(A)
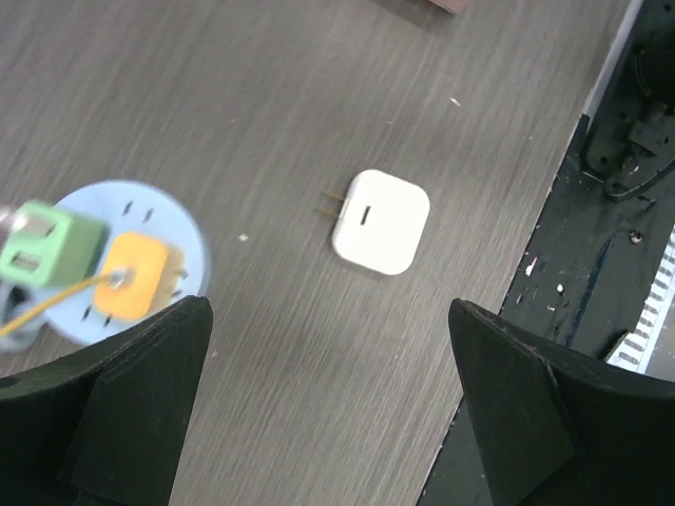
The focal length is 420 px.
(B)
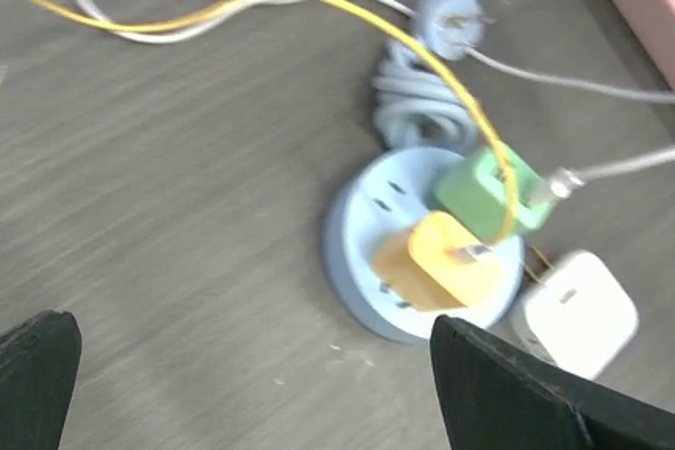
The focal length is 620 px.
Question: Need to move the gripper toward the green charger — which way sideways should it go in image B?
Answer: right

